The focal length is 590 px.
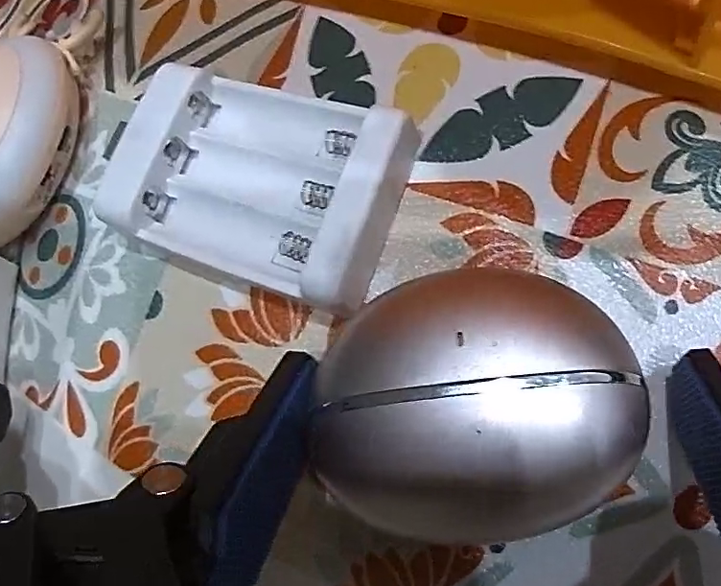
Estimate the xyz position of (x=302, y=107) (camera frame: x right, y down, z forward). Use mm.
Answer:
(-15, -45, 142)

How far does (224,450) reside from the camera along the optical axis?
0.302ft

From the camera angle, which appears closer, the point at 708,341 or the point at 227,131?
the point at 708,341

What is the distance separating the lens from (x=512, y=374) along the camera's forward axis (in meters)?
0.095

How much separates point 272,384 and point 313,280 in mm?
24

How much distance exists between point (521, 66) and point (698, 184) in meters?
0.055

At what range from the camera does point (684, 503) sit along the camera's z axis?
0.352 feet

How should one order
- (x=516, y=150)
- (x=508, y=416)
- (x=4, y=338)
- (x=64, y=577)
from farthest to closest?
(x=4, y=338) → (x=516, y=150) → (x=508, y=416) → (x=64, y=577)

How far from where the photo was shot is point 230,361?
14.0 cm

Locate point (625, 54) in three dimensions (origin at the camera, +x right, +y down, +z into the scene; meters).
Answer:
(0.059, -0.054, 0.117)

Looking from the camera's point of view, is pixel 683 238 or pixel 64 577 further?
pixel 683 238

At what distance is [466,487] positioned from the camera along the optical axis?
9.4cm

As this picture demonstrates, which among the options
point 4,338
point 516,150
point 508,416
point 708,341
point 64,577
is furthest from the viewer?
point 4,338

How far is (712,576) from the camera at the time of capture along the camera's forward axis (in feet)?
0.333

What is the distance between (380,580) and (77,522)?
0.223ft

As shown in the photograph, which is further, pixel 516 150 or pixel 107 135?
pixel 107 135

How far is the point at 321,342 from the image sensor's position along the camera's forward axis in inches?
5.33

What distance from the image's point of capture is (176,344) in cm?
14.5

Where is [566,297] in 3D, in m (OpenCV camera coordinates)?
(0.037, 0.001, 0.103)

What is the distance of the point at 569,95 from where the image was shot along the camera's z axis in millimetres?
135

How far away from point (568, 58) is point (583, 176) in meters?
0.035

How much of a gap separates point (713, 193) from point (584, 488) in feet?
0.254

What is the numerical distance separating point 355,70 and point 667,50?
0.266 ft
